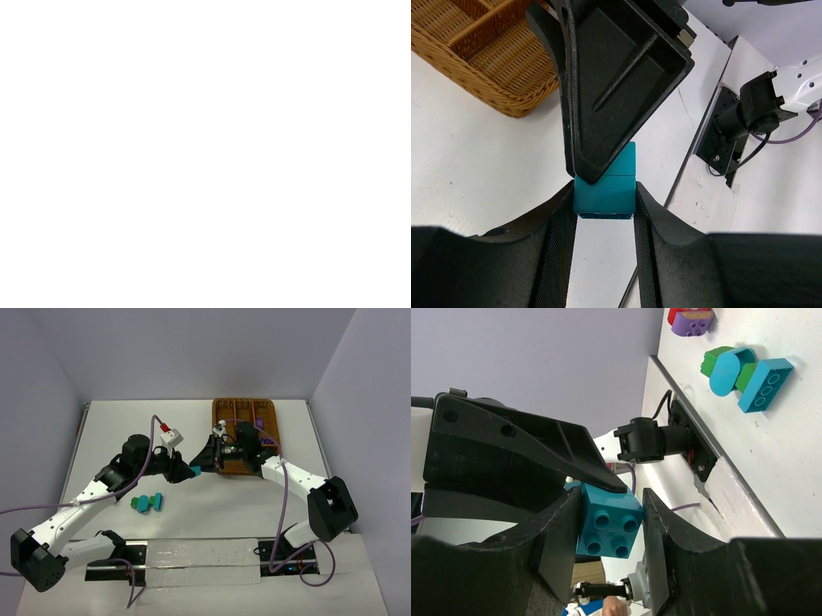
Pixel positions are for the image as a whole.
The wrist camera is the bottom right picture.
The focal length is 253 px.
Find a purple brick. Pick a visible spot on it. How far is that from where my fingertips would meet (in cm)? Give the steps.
Where the fingertips would meet: pixel (612, 492), depth: about 14.9 cm
Purple brick: pixel (691, 321), depth: about 38.8 cm
Forward = object depth - fingertip depth = 38.8 - 14.9 = 23.9 cm
Right of the fingertips: about 11.5 cm
Down from the fingertips: about -23.5 cm
Total distance = sqrt(forward^2 + right^2 + down^2) = sqrt(23.9^2 + 11.5^2 + (-23.5)^2) = 35.4 cm
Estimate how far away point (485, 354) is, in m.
0.609
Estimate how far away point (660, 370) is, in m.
0.635
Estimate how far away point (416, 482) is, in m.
0.160
